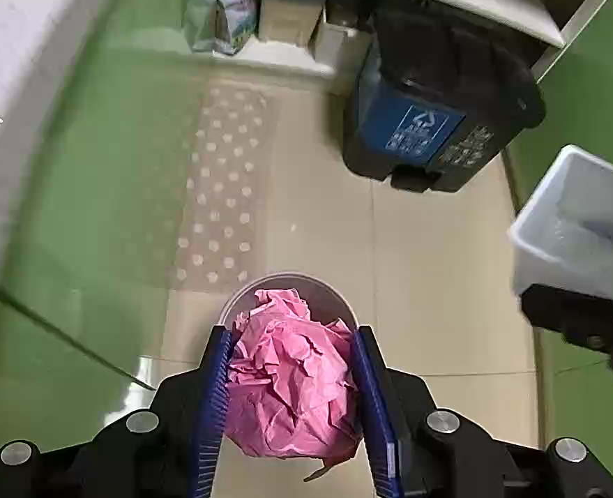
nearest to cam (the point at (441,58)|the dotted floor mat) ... the point at (441,58)
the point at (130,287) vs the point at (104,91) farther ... the point at (130,287)
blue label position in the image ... (433,113)
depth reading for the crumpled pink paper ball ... 9.9 centimetres
